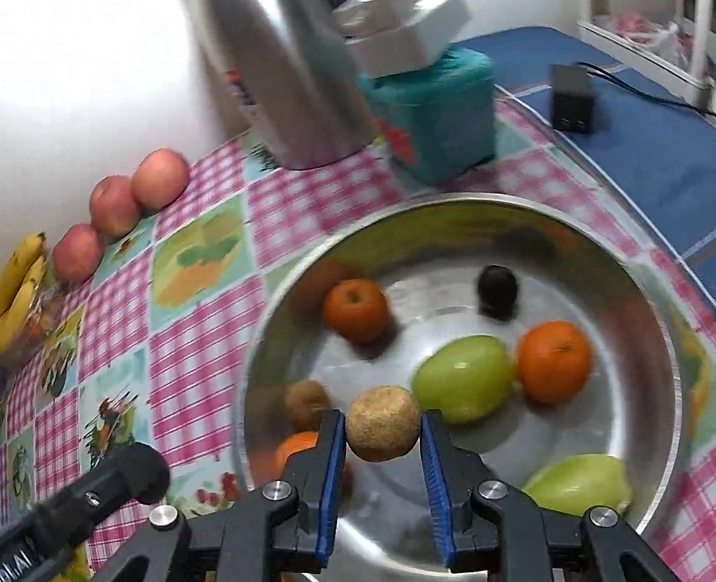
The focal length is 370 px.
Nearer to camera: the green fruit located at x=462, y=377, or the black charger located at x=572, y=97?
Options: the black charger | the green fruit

the green fruit

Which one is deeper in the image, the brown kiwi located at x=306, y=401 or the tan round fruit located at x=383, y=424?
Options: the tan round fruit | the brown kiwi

the brown kiwi

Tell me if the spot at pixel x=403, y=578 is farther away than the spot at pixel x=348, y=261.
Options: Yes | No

No

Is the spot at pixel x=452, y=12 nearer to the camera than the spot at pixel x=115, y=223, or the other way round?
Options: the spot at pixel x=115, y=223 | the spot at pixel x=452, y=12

the spot at pixel x=452, y=12

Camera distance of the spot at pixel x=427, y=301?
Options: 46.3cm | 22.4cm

22.4cm

